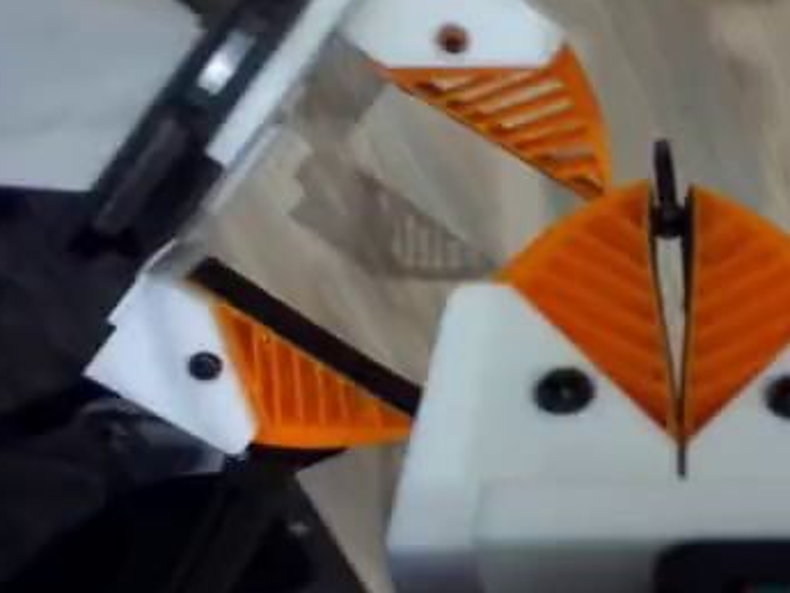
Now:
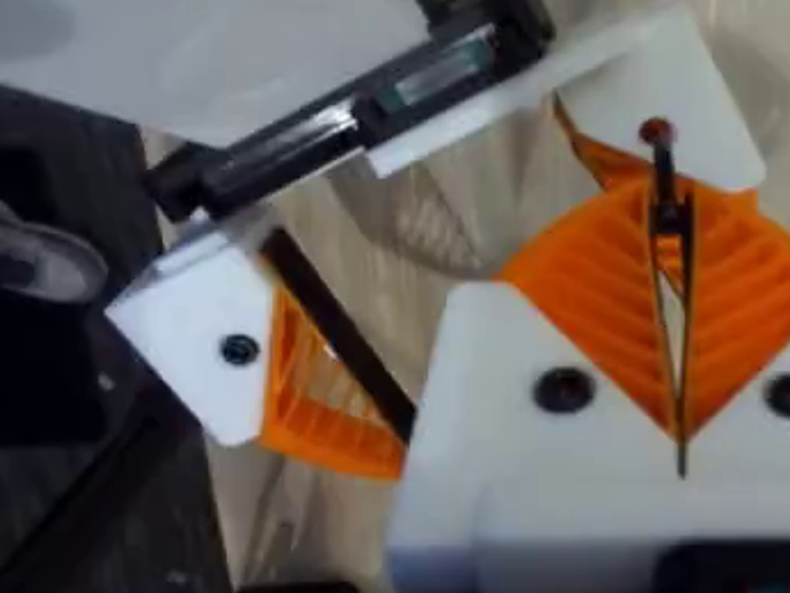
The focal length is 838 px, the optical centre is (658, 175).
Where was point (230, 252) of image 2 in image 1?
[159, 286]
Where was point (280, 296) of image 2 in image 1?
[222, 311]
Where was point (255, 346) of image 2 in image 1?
[217, 360]
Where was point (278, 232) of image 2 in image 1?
[207, 260]
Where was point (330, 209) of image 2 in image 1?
[329, 260]
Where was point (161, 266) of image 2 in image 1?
[112, 318]
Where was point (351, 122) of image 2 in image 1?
[183, 129]
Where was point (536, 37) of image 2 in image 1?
out of view
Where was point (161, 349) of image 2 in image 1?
[136, 385]
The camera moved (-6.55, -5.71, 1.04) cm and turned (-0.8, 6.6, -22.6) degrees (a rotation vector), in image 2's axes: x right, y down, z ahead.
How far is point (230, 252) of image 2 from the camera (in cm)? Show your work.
Same point in image 1: (159, 286)
Lens distortion: small
With the camera's turn undone = (159, 286) rotated by (0.8, -6.6, 22.6) degrees = (18, 47)
Shift in x = 18 - 230 = -212 px
Pixels from centre = 18 - 658 = -640 px
Depth = (focal length * move right - pixels from centre * move ahead) / shift = (838 * (-6.55) - (-640) * 1.04) / (-212) = (-5488.9 - (-665.6)) / (-212) = -4823.3 / (-212) = 22.8 cm
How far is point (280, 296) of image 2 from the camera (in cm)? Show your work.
Same point in image 1: (222, 311)
Lens distortion: small
With the camera's turn undone = (222, 311) rotated by (0.8, -6.6, 22.6) degrees = (75, 98)
Shift in x = 75 - 280 = -205 px
Pixels from centre = 75 - 658 = -583 px
Depth = (focal length * move right - pixels from centre * move ahead) / shift = (838 * (-6.55) - (-583) * 1.04) / (-205) = (-5488.9 - (-606.32)) / (-205) = -4882.58 / (-205) = 23.8 cm
